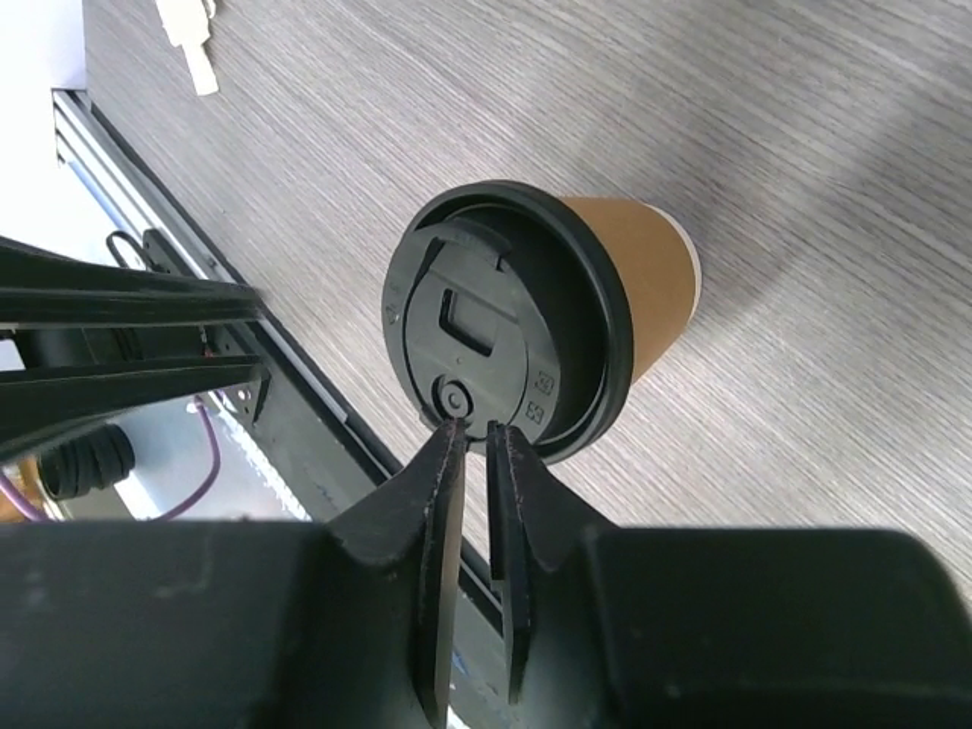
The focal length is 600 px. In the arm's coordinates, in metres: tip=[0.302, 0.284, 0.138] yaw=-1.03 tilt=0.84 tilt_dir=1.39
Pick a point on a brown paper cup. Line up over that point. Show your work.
Brown paper cup: pixel (653, 251)
Going straight down, the gripper lands at: (525, 410)
Error right in the image ≈ 0.007 m
Error up in the image ≈ 0.037 m
Image right, in the arm's axes = (cos(yaw), sin(yaw)) = (cos(-1.03), sin(-1.03)) = (0.515, -0.857)
Image up, in the arm's axes = (-sin(yaw), cos(yaw)) = (0.857, 0.515)
Move = error right · image right + error up · image up = 0.007 · (0.515, -0.857) + 0.037 · (0.857, 0.515) = (0.035, 0.013) m
New position = tip + move = (0.302, 0.284) + (0.035, 0.013) = (0.337, 0.297) m
Distance to move = √(0.035² + 0.013²) = 0.037 m
Lined up before moving (within 0.02 m)? 0.037 ≥ 0.02, so no
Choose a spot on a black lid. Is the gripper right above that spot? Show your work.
Black lid: pixel (504, 304)
Going straight down, the gripper lands at: (525, 410)
Error right in the image ≈ -0.006 m
Error up in the image ≈ 0.028 m
Image right, in the arm's axes = (cos(yaw), sin(yaw)) = (cos(-1.03), sin(-1.03)) = (0.515, -0.857)
Image up, in the arm's axes = (-sin(yaw), cos(yaw)) = (0.857, 0.515)
Move = error right · image right + error up · image up = -0.006 · (0.515, -0.857) + 0.028 · (0.857, 0.515) = (0.021, 0.020) m
New position = tip + move = (0.302, 0.284) + (0.021, 0.020) = (0.323, 0.304) m
Distance to move = √(0.021² + 0.020²) = 0.029 m
Lined up (within 0.02 m)? 0.029 ≥ 0.02, so no
